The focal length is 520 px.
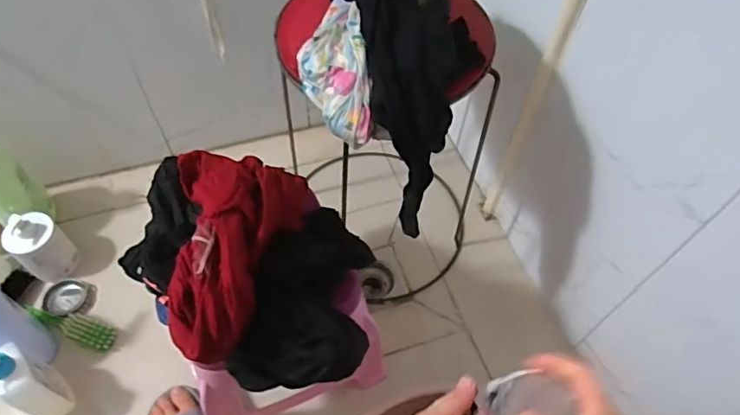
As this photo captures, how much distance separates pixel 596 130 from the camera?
71.0 centimetres

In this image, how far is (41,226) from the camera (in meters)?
0.89

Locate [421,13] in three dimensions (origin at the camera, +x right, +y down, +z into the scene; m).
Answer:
(0.055, -0.207, 0.569)

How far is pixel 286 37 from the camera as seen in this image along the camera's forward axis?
2.222ft

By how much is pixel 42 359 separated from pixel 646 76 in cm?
97.6

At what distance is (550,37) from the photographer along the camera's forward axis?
75.0cm

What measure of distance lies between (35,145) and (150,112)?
215 mm

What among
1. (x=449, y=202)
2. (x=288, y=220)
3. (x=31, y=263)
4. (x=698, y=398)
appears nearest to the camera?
(x=288, y=220)

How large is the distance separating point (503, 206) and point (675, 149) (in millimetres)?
453

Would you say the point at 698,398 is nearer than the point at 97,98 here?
Yes

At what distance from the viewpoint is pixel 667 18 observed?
56.6 centimetres

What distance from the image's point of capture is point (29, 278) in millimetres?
949

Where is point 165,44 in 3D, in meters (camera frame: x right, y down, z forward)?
(-0.367, -0.292, 0.941)

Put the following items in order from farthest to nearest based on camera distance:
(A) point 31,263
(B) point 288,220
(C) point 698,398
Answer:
(A) point 31,263 → (C) point 698,398 → (B) point 288,220

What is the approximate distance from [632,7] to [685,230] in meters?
0.26

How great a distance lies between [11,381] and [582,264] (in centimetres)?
86.1

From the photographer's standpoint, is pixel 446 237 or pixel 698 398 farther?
pixel 446 237

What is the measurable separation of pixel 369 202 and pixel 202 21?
18.10 inches

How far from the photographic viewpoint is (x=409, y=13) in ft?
1.86

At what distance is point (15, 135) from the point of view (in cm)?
92.6

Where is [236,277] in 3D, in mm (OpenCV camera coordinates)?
(-125, 67, 482)

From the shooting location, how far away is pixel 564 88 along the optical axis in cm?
75.8

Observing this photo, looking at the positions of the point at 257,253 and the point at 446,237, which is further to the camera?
the point at 446,237
